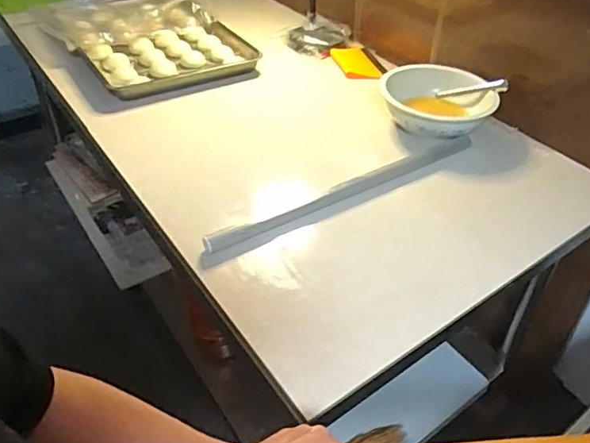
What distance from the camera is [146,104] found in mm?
1302

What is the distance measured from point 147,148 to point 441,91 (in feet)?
2.403

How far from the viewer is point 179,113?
134.8 centimetres

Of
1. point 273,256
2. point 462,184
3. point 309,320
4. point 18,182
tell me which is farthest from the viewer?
point 18,182

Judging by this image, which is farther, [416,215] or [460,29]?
[460,29]

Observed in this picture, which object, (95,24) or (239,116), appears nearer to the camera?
(239,116)

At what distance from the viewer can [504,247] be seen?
0.872m

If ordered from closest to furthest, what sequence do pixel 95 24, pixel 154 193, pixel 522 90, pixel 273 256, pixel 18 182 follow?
pixel 273 256
pixel 522 90
pixel 154 193
pixel 95 24
pixel 18 182

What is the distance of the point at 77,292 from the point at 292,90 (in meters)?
1.223

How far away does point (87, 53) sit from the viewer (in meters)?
1.426

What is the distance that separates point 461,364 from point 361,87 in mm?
770

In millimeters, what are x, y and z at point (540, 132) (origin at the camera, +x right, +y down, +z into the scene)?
(602, -216, 1222)

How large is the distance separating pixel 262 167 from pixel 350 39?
56.9 centimetres

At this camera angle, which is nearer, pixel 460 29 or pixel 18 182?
pixel 460 29

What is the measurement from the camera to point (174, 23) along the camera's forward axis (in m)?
1.608

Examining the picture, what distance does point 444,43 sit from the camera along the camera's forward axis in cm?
135.3

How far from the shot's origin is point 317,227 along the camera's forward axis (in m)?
0.913

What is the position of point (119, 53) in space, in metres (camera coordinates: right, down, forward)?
(-0.478, -0.461, 1.451)

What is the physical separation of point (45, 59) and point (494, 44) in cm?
122.2

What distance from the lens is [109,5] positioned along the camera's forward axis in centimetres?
170.7

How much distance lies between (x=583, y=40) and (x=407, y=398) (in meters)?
0.926

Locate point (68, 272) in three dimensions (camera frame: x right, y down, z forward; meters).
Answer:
(-0.887, 0.199, 2.148)

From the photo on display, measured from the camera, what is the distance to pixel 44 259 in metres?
2.204
